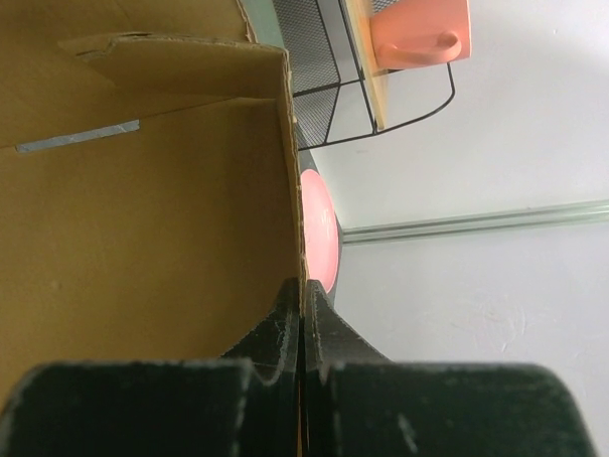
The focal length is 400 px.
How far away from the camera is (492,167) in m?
0.712

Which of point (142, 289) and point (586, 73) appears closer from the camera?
point (142, 289)

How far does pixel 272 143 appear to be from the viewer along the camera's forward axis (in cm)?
17.2

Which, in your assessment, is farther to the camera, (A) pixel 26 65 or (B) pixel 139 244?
(B) pixel 139 244

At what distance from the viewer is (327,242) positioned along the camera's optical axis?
27.30 inches

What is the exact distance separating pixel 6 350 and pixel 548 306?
2.375ft

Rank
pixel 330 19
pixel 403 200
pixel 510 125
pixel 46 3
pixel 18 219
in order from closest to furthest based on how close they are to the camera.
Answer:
pixel 46 3 < pixel 18 219 < pixel 330 19 < pixel 510 125 < pixel 403 200

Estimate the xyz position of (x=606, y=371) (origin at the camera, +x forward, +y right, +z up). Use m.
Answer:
(0.553, 0.433, -0.206)

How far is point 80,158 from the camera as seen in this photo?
6.60 inches

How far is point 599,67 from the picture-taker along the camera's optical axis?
557 mm

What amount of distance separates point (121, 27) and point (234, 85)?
46 millimetres

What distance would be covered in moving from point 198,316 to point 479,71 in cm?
59.6

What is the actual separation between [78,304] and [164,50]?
10.5cm

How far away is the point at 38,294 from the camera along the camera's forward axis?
15.5cm

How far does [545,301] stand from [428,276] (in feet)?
0.659

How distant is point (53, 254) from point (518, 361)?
2.141 feet

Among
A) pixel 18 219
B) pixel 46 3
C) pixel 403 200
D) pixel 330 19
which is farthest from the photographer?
pixel 403 200

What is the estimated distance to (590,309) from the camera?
2.029 feet

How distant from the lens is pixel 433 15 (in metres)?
0.412

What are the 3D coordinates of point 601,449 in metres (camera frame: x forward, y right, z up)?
(0.497, 0.382, -0.284)

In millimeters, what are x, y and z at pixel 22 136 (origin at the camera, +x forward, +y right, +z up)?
(158, -113, 37)

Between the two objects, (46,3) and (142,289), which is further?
(142,289)

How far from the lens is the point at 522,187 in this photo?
0.733 metres
